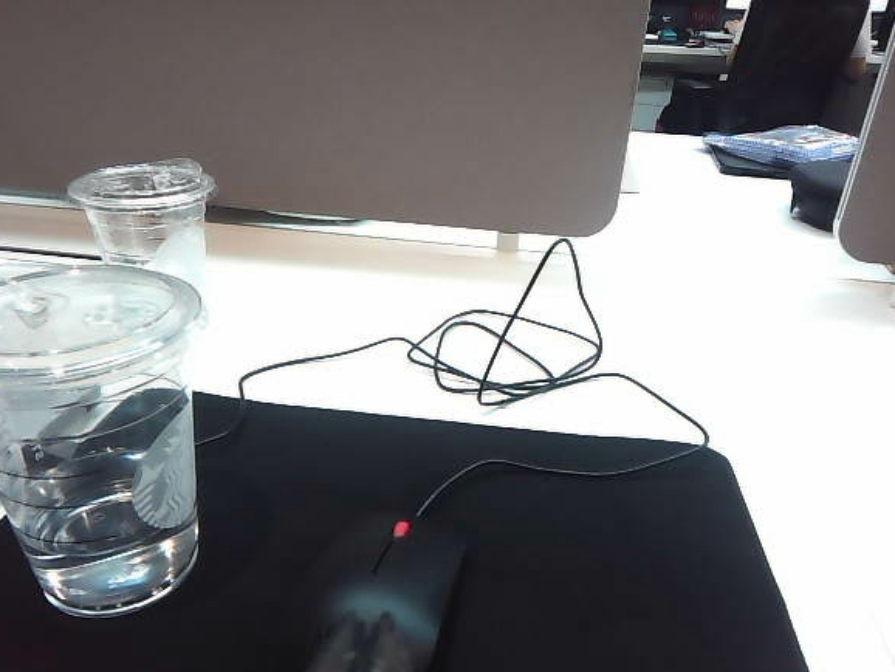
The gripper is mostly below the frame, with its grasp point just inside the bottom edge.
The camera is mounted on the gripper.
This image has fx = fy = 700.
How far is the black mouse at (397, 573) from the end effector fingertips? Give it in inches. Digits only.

7.4

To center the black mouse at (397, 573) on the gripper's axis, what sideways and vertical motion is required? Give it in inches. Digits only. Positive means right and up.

[-0.4, -5.2]

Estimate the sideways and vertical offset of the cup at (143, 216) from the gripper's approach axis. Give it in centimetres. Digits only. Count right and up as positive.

[-19.3, -7.5]

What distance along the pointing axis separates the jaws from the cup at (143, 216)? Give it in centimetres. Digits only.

38.3

